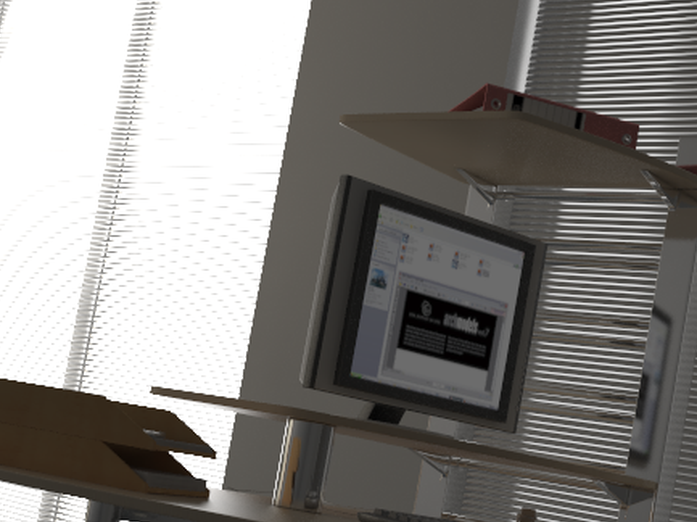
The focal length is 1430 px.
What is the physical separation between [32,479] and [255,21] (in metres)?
3.42

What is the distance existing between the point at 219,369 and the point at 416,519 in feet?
9.63

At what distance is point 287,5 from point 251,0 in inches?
8.1

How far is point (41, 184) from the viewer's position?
567 centimetres

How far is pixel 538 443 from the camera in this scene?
3950 mm

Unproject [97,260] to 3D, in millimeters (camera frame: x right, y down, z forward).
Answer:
(-944, -3, 5335)

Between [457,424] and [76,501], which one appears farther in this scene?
[76,501]

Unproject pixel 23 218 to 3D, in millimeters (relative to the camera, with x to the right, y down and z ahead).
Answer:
(-1306, -172, 5694)

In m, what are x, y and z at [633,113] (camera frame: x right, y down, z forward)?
(0.78, -0.40, 4.00)

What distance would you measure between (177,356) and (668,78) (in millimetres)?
1986

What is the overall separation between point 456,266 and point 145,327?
2505mm

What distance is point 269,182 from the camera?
492 cm

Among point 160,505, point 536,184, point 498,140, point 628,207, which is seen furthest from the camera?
point 628,207

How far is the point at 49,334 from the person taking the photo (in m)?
5.45

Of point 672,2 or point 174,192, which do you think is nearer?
point 672,2

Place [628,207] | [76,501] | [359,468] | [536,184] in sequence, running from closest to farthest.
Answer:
[536,184] < [628,207] < [359,468] < [76,501]

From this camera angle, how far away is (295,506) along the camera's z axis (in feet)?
7.26

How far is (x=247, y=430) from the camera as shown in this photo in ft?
14.7

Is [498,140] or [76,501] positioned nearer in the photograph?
[498,140]

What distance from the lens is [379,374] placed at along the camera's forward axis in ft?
8.25

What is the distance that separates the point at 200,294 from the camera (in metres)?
5.01

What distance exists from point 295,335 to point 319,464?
7.35 ft

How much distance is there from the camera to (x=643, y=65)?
402 centimetres
